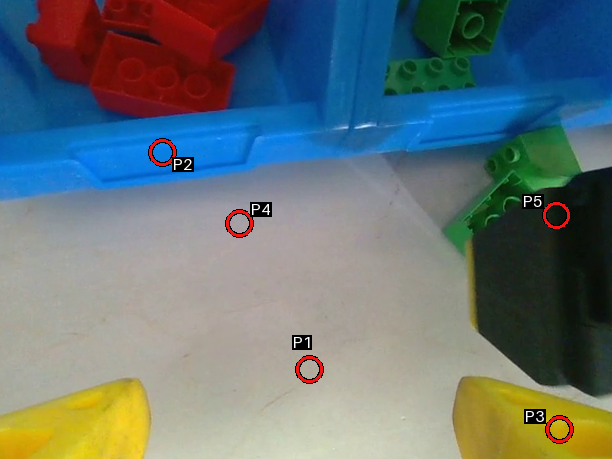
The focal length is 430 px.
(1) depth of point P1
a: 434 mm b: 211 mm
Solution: b: 211 mm
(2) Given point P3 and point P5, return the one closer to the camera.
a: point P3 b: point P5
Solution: a: point P3
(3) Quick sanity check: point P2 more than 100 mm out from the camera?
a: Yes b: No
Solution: a: Yes
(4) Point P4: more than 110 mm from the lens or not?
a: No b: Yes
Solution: b: Yes
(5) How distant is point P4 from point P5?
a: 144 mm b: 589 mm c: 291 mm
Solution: a: 144 mm
